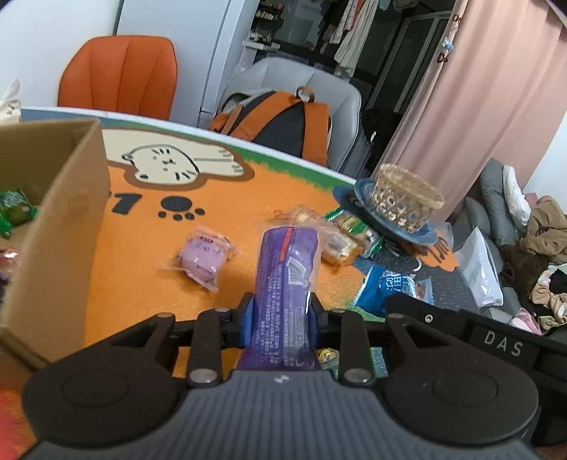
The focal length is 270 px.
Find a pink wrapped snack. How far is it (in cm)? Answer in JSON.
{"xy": [202, 262], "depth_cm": 20.3}
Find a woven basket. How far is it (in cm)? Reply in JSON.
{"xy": [403, 198], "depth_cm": 32.7}
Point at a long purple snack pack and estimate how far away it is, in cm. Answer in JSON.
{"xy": [286, 283], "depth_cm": 13.8}
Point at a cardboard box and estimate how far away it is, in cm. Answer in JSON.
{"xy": [60, 230], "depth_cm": 11.0}
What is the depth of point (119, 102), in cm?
76.0
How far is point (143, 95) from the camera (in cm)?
76.5
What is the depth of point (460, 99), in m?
1.152
